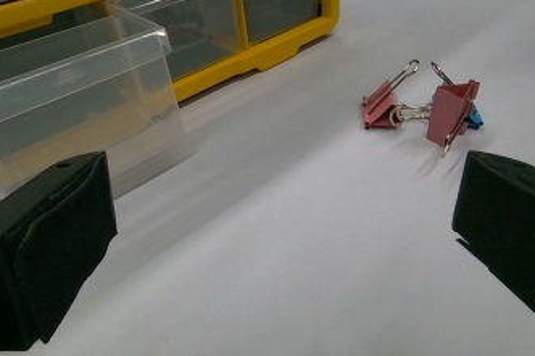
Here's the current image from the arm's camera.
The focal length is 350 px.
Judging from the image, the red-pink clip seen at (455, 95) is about 4.3 cm long.
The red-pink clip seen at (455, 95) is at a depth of 23.3 cm.
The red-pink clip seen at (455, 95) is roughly 2.3 cm across.
